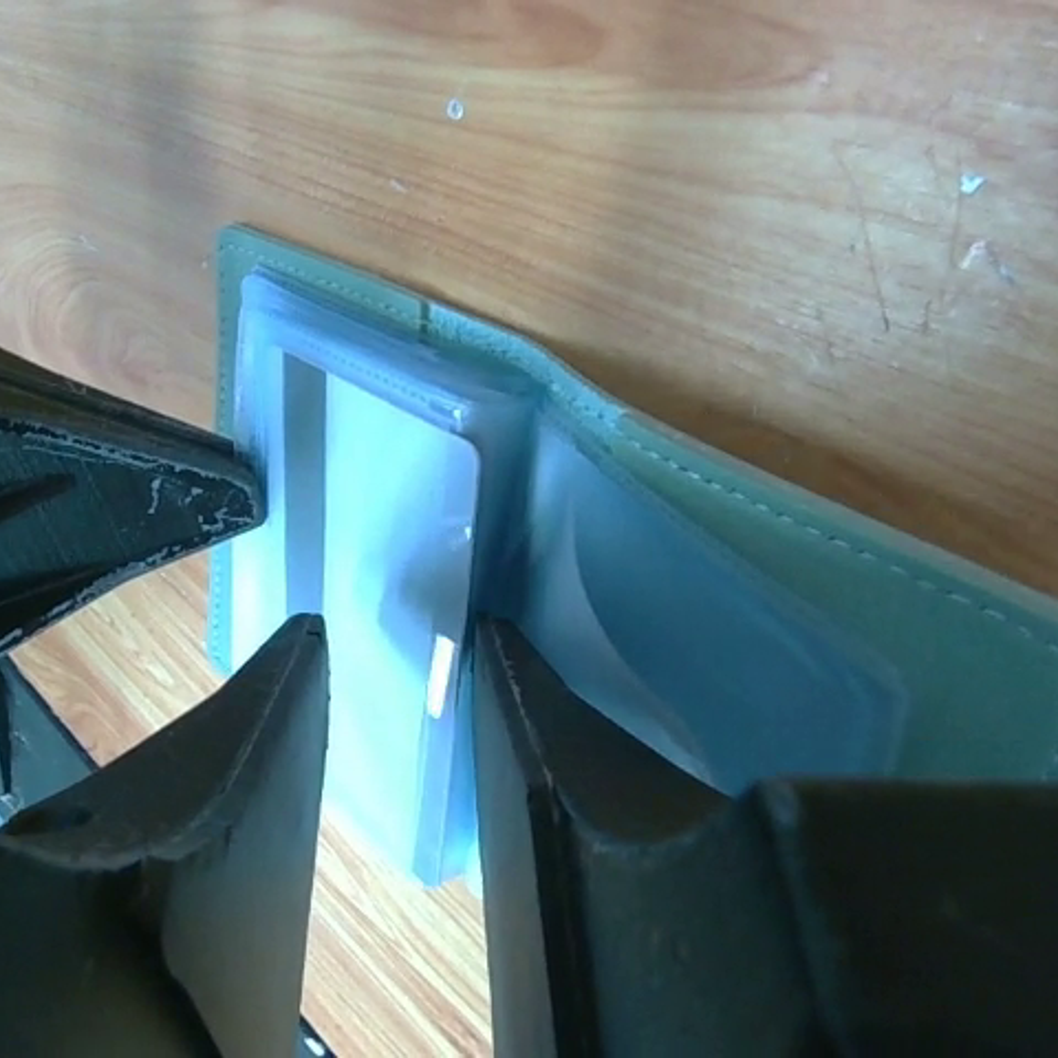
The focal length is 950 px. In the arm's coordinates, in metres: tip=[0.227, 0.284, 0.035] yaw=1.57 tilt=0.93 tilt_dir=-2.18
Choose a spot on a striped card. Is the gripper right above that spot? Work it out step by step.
Striped card: at (386, 519)
Going straight down, the gripper lands at: (402, 618)
Offset right in the picture ≈ -0.004 m
Offset up in the picture ≈ 0.016 m
Picture right, in the arm's axes = (cos(yaw), sin(yaw)) = (cos(1.57), sin(1.57)) = (0.001, 1.000)
Picture up, in the arm's axes = (-sin(yaw), cos(yaw)) = (-1.000, 0.001)
Move = offset right × picture right + offset up × picture up = -0.004 × (0.001, 1.000) + 0.016 × (-1.000, 0.001) = (-0.016, -0.004) m
Goal = tip + move = (0.227, 0.284) + (-0.016, -0.004) = (0.211, 0.280) m
Length of the move = √((-0.016)² + (-0.004)²) = 0.016 m
Lined up (within 0.02 m)? 0.016 < 0.02, so yes
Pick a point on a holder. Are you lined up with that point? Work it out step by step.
Holder: at (882, 596)
Going straight down, the gripper lands at: (402, 618)
Offset right in the picture ≈ 0.068 m
Offset up in the picture ≈ 0.024 m
Picture right, in the arm's axes = (cos(yaw), sin(yaw)) = (cos(1.57), sin(1.57)) = (0.001, 1.000)
Picture up, in the arm's axes = (-sin(yaw), cos(yaw)) = (-1.000, 0.001)
Move = offset right × picture right + offset up × picture up = 0.068 × (0.001, 1.000) + 0.024 × (-1.000, 0.001) = (-0.024, 0.068) m
Goal = tip + move = (0.227, 0.284) + (-0.024, 0.068) = (0.203, 0.352) m
Length of the move = √((-0.024)² + 0.068²) = 0.072 m
Lined up (within 0.02 m)? 0.072 ≥ 0.02, so no
